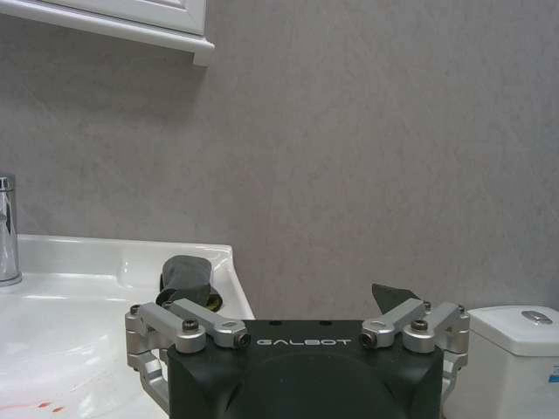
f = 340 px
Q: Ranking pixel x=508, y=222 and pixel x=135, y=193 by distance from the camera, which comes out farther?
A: pixel x=508, y=222
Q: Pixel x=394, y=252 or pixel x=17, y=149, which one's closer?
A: pixel x=17, y=149
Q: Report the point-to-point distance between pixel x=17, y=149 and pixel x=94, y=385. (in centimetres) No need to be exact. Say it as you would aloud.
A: forty-four centimetres
